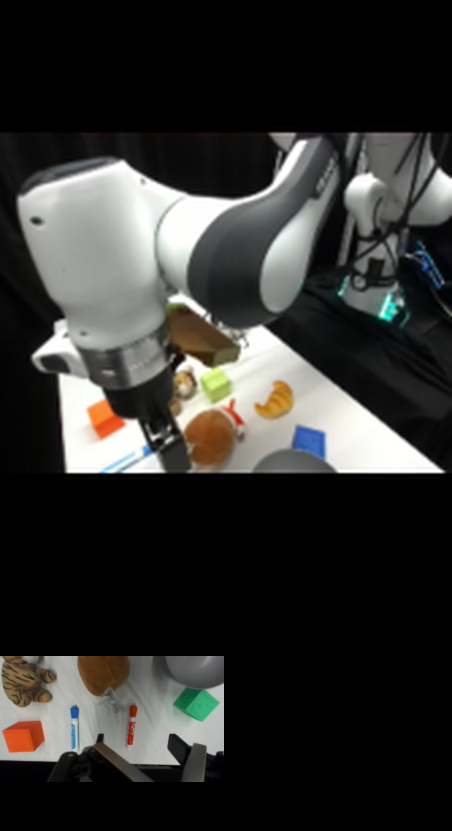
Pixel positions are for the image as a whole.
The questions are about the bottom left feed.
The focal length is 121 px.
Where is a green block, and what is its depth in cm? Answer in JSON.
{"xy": [196, 703], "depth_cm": 26.3}
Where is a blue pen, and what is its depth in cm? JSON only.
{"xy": [74, 727], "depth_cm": 31.1}
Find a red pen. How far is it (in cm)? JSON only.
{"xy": [131, 725], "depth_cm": 31.1}
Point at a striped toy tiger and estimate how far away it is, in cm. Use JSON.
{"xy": [22, 680], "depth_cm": 22.9}
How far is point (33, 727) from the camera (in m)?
0.277
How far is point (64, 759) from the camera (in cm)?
9.4
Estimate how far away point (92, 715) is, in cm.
31.1
